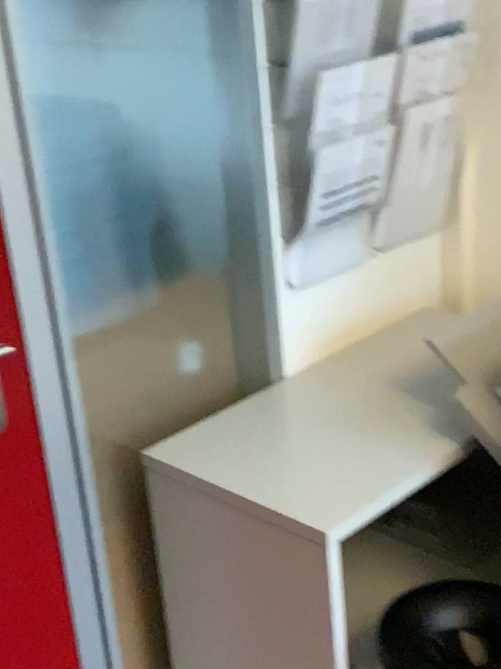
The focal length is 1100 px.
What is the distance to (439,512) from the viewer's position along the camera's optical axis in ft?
7.27

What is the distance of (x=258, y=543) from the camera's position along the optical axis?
171cm

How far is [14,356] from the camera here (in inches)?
64.2

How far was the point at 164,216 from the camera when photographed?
9.10 feet

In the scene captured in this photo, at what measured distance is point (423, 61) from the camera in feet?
6.61

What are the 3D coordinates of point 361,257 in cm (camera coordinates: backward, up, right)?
(-211, 15, 21)

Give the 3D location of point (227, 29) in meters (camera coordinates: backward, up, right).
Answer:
(-1.84, 0.51, -0.04)

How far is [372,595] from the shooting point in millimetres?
1974

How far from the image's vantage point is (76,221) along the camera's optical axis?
1.93 meters

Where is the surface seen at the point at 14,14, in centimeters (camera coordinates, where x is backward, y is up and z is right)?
(-149, 43, -32)

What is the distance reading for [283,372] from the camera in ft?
6.89

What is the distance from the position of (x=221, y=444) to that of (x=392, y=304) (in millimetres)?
567

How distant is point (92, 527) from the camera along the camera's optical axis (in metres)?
1.80
